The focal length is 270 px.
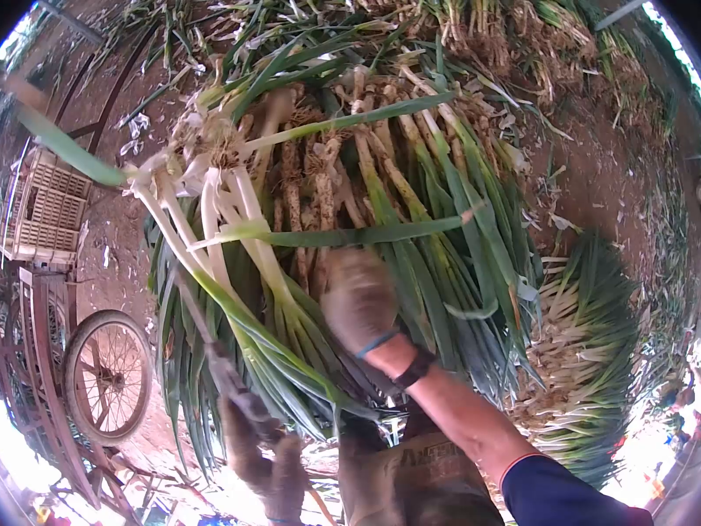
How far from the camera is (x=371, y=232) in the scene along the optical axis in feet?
1.772

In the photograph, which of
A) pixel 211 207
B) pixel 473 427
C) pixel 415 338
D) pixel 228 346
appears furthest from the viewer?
pixel 415 338

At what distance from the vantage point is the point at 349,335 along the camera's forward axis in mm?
379

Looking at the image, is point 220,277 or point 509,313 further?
point 509,313

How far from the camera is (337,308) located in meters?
0.389

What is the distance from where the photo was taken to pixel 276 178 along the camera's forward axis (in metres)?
0.562

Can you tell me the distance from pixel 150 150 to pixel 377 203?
1421 mm

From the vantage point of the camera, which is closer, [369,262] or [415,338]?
[369,262]

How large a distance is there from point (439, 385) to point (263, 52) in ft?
5.069

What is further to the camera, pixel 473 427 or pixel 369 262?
pixel 369 262

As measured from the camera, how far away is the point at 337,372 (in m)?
0.571

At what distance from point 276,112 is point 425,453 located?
85.9 cm

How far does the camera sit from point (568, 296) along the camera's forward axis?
1124mm

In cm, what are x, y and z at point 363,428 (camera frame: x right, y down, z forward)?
(4.0, 51.0, 71.6)

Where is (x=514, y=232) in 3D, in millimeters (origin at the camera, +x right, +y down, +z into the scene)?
(476, -93, 674)

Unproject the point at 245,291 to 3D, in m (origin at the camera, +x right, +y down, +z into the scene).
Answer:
(-0.205, 0.054, 0.495)

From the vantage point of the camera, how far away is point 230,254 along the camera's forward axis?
44.4cm

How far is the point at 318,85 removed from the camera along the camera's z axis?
61.8cm

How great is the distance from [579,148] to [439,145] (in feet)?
5.128

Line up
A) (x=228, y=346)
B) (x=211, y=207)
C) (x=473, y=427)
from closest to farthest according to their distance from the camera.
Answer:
(x=473, y=427) < (x=211, y=207) < (x=228, y=346)

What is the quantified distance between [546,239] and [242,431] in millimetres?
1643

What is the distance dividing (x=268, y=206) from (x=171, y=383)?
0.417m

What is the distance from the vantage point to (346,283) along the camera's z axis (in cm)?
38.7
